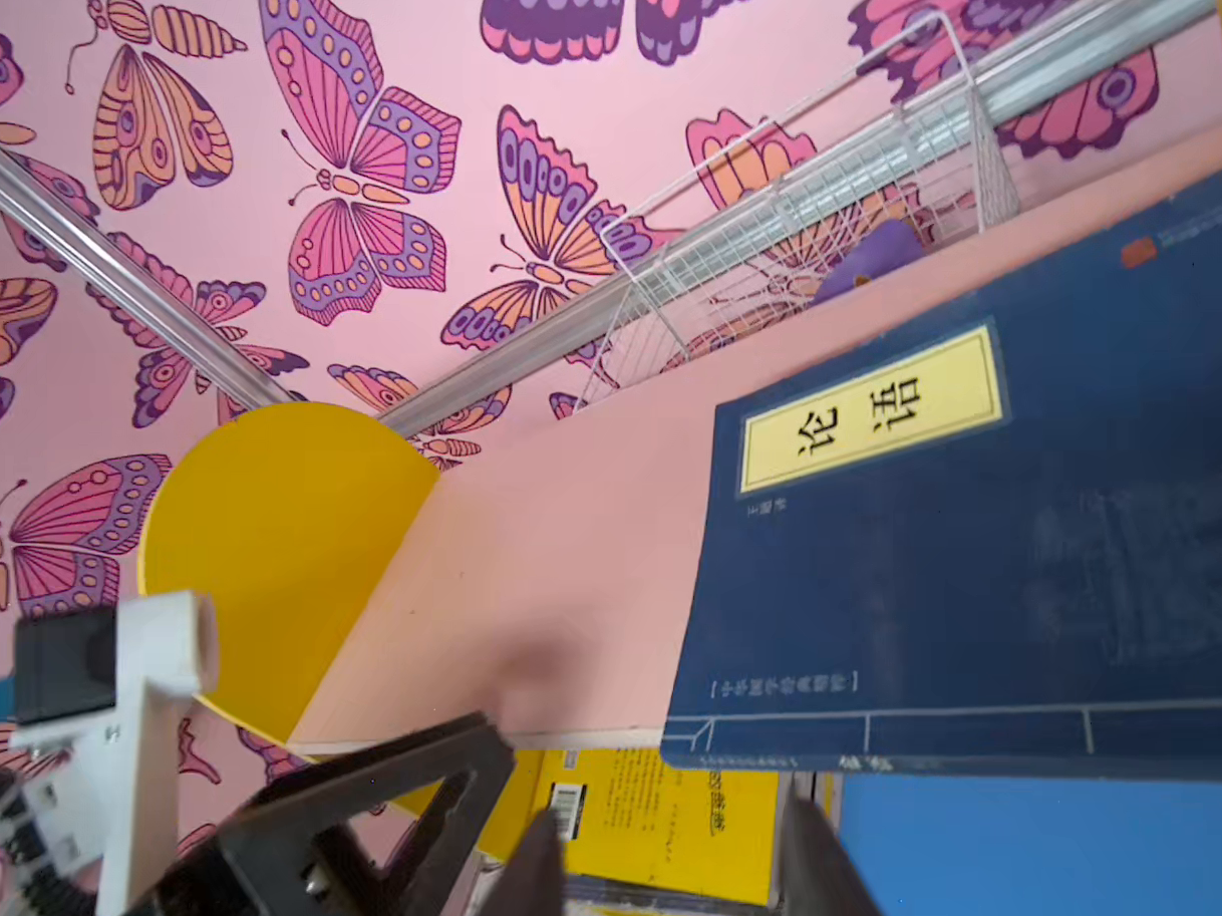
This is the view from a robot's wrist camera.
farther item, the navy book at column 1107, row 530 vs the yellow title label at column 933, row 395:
the yellow title label
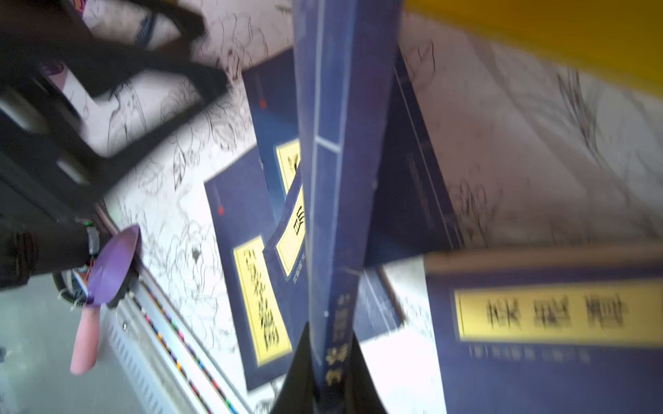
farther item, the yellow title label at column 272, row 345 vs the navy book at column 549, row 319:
the yellow title label
